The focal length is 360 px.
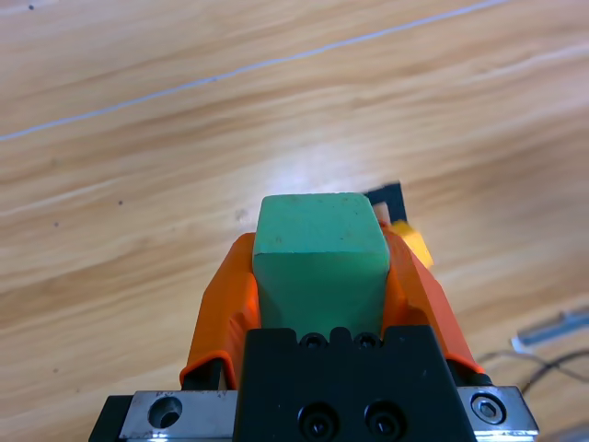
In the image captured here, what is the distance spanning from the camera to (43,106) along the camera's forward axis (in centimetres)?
33.6

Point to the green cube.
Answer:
[319, 258]

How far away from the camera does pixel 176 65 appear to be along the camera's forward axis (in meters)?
0.34

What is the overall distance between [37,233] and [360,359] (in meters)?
0.40

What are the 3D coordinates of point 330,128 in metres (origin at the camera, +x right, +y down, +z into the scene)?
(0.039, -0.100, 0.378)

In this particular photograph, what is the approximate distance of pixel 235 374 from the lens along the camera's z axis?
8.8cm

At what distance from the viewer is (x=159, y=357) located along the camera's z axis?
412 mm

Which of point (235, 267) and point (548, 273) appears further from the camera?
point (548, 273)

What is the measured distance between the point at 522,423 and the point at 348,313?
5.5 cm

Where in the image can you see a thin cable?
(547,366)

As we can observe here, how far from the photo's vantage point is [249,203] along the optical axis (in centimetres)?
38.5

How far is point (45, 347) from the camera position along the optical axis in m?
0.39

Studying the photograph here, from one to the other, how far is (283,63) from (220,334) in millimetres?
324

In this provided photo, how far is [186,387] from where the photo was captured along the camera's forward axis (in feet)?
0.27

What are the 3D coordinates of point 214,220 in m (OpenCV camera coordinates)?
(-0.083, -0.003, 0.384)

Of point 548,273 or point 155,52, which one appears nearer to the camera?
point 155,52

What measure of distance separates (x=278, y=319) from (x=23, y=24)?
0.37 metres

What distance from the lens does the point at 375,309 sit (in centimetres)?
11.6
